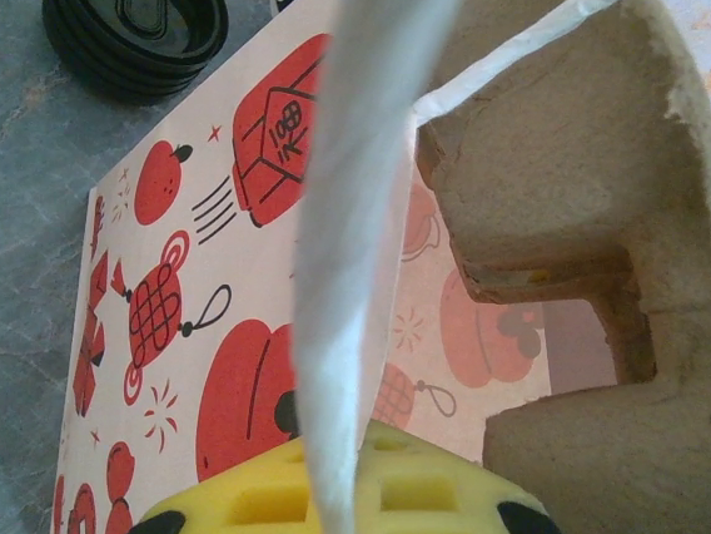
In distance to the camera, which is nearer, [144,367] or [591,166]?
[591,166]

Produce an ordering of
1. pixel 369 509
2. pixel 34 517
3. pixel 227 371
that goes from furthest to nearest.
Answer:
pixel 34 517
pixel 227 371
pixel 369 509

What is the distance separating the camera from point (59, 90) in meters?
0.289

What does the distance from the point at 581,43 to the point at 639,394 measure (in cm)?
6.0

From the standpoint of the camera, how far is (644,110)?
0.079m

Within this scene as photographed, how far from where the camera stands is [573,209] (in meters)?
0.087

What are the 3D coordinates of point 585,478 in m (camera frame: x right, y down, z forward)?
(0.037, 0.034, 0.080)

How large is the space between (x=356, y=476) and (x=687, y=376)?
5.5 centimetres

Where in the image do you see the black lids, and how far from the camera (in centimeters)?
(135, 20), 27.5 centimeters

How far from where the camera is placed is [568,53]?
8.5 centimetres

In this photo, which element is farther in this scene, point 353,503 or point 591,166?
point 591,166

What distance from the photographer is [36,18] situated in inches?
11.36

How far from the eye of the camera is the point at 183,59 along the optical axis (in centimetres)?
27.3

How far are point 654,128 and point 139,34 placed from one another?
283 millimetres

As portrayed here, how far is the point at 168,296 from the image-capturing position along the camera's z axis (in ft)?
0.613

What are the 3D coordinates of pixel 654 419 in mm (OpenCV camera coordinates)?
(47, 24, 78)

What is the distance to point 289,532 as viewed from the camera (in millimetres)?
58

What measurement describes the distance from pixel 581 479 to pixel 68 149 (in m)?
0.309
